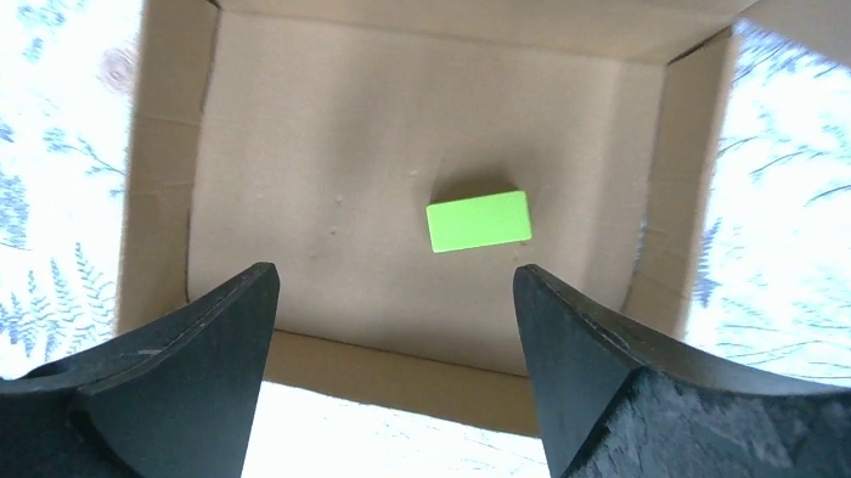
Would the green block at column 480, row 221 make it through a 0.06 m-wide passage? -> Yes
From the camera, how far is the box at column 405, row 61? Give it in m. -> 0.289 m
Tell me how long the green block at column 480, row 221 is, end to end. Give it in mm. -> 49 mm
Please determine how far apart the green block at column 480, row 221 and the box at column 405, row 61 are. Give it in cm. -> 9.8 cm
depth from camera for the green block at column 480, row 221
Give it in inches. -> 10.4 in
